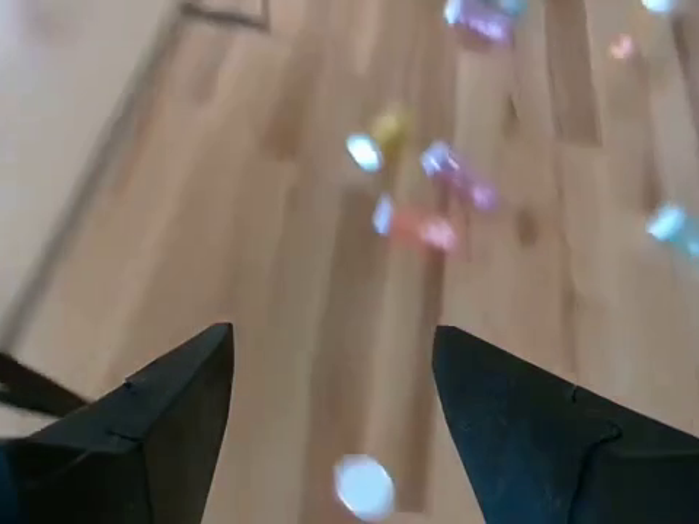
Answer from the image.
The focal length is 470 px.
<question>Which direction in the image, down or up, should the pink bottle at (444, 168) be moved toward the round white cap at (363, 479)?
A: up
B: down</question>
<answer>B</answer>
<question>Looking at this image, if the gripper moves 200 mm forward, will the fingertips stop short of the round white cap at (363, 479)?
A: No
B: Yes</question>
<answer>A</answer>
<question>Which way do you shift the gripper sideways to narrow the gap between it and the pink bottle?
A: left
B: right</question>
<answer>B</answer>
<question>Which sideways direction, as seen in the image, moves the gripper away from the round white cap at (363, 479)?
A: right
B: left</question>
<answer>B</answer>
